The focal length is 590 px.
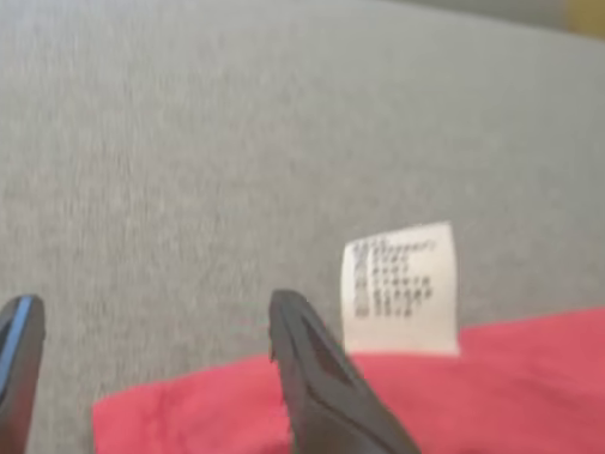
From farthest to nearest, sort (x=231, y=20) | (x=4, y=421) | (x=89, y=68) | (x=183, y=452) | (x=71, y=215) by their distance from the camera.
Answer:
(x=231, y=20) > (x=89, y=68) > (x=71, y=215) > (x=183, y=452) > (x=4, y=421)

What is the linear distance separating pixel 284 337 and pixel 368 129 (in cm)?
17.0

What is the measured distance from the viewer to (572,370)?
0.523 ft

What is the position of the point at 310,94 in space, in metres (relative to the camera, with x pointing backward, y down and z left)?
(-0.262, -0.057, -0.003)

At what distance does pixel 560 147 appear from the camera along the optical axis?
11.61 inches

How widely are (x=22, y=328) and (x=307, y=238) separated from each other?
0.123m

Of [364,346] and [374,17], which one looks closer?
[364,346]

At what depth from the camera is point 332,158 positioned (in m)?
0.232

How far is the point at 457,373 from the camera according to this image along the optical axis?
143 millimetres

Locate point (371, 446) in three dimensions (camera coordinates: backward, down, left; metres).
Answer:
(-0.077, 0.028, -0.009)

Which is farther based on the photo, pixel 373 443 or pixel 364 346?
pixel 364 346

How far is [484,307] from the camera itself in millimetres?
205

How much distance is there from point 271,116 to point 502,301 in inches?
4.19

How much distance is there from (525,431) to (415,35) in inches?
9.95

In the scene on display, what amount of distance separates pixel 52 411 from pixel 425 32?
11.62 inches

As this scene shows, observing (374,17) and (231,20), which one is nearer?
(231,20)

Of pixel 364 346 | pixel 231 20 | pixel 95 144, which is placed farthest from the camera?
pixel 231 20

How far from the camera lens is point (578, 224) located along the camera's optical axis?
0.836 feet

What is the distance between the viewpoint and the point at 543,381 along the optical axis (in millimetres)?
147

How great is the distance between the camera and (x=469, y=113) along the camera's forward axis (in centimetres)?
29.1

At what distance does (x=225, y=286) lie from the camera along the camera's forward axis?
173mm

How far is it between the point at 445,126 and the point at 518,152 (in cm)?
3.2

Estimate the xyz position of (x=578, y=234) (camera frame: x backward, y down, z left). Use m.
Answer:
(-0.250, 0.003, -0.101)
